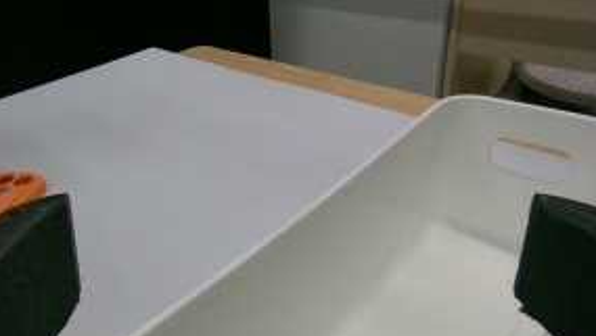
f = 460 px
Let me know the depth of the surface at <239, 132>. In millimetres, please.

462 millimetres

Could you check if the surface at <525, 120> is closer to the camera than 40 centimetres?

yes

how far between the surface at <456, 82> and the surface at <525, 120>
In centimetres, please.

144.0 centimetres

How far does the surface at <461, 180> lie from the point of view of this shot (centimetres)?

29.7 centimetres

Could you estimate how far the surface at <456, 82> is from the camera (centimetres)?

161.3 centimetres

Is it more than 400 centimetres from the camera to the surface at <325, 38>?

no

